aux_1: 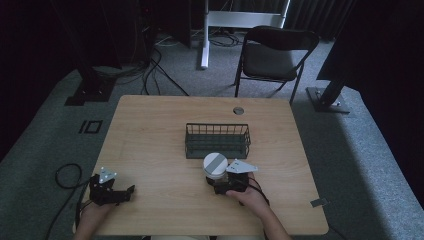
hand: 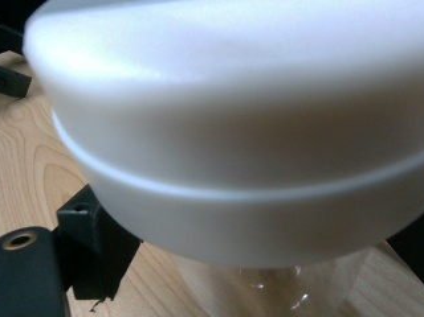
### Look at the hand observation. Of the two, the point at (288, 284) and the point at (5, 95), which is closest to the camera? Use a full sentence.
In the comparison between the point at (288, 284) and the point at (5, 95), the closer to the camera is the point at (288, 284).

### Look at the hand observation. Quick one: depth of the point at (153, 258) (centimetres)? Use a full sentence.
Seen from the camera, the point at (153, 258) lies at a depth of 14.4 cm.

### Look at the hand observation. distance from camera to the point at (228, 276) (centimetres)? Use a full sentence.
Measured from the camera, the point at (228, 276) is 11.3 cm away.

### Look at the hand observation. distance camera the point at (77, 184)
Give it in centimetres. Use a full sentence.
Seen from the camera, the point at (77, 184) lies at a depth of 19.1 cm.

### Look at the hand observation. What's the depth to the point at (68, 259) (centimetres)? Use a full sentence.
The camera is separated from the point at (68, 259) by 6.8 cm.

